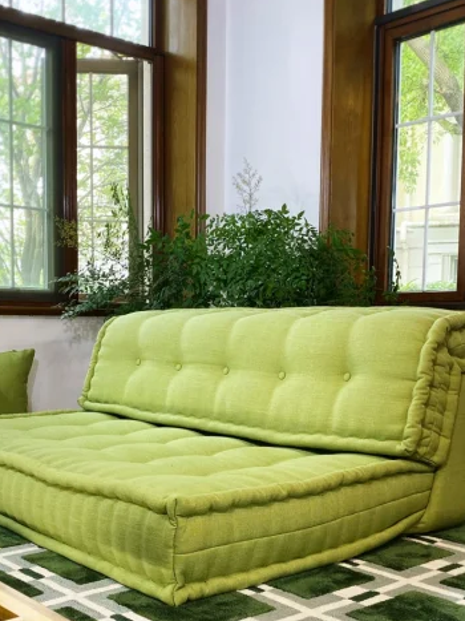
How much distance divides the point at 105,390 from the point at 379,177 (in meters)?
2.34

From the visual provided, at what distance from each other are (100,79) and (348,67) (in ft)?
5.19

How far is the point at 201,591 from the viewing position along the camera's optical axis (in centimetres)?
186

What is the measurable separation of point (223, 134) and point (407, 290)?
1697mm

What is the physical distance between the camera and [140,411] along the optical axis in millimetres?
3172

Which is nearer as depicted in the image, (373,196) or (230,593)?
(230,593)

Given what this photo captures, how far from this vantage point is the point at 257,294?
13.2ft

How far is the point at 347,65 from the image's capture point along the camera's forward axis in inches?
191

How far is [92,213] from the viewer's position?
17.0ft

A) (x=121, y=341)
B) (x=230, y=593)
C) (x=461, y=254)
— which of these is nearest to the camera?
(x=230, y=593)

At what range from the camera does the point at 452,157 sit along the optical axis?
14.9ft

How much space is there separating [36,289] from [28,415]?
68.6 inches

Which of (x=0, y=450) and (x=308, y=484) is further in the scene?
(x=0, y=450)

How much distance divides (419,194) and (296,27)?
128 cm

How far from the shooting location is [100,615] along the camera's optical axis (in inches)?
69.9

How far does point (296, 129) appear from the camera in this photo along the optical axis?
5.03 metres

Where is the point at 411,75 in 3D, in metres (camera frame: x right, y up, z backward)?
(1.02, 1.33, -4.82)

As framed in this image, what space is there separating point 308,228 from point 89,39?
6.33 feet

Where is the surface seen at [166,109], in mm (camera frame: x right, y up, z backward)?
(-439, 1327, -5603)

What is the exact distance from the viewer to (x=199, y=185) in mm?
5370

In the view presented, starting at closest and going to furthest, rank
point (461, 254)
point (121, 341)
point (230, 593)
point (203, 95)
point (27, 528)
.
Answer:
point (230, 593)
point (27, 528)
point (121, 341)
point (461, 254)
point (203, 95)

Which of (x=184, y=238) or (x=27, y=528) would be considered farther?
(x=184, y=238)

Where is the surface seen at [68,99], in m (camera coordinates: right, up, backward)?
(-1.00, 1.27, -5.11)
